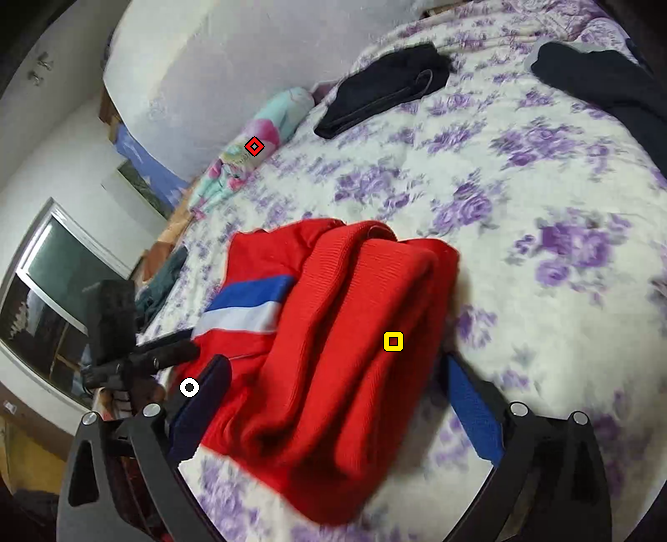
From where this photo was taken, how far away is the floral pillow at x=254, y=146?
22.1 in.

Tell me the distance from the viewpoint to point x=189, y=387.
3.1 in.

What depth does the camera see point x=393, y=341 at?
3.6 in.

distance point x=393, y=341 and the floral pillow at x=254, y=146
25.2 in.

